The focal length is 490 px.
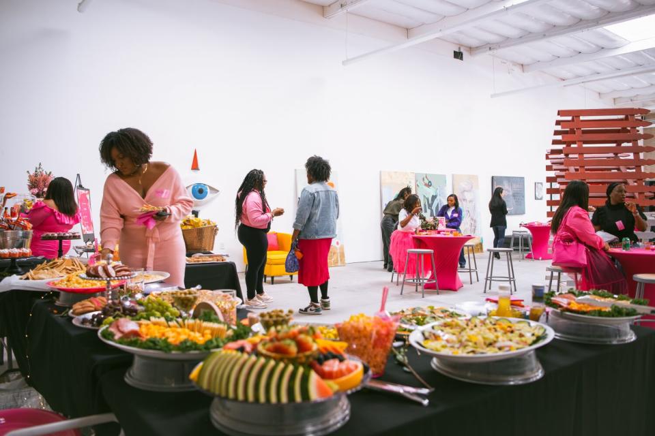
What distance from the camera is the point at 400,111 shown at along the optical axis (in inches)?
422

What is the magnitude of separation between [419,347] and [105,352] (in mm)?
952

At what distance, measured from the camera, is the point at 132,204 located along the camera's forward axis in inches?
102

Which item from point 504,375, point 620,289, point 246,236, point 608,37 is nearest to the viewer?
point 504,375

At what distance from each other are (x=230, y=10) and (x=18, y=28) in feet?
10.4

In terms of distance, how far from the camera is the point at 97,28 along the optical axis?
696 centimetres

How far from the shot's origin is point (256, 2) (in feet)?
27.9

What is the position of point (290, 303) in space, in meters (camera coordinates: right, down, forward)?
(-0.44, 1.02, 5.87)

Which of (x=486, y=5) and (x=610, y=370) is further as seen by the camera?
(x=486, y=5)

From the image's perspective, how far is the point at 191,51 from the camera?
7.77 metres

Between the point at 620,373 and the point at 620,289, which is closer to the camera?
the point at 620,373

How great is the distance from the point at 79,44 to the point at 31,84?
0.87m

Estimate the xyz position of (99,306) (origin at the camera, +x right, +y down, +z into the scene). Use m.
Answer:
(-0.91, 0.36, 1.97)

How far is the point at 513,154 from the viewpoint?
539 inches

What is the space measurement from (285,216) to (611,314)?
748 cm

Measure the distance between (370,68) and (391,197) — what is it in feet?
8.91

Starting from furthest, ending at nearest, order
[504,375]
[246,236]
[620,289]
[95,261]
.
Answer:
[246,236] > [620,289] > [95,261] > [504,375]

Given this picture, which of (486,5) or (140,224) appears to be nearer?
(140,224)

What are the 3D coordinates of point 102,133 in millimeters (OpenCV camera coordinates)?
(-3190, -1202, 6973)

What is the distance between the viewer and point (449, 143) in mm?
11828

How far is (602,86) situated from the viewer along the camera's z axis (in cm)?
1577

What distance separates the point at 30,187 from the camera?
524 centimetres

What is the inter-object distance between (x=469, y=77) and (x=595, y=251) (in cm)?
870
